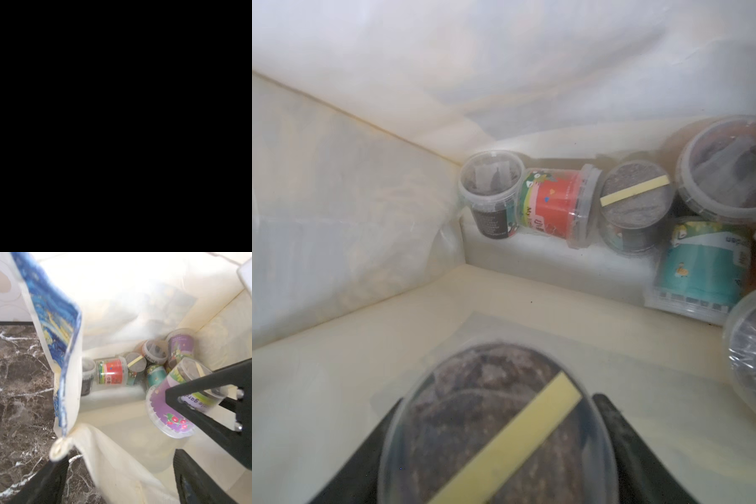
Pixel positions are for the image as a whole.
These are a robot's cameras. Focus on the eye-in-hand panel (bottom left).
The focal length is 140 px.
[request] How far is the fingertip position from the purple-labelled seed jar at pixel 166,413 in inches? Round it.
[reply] 3
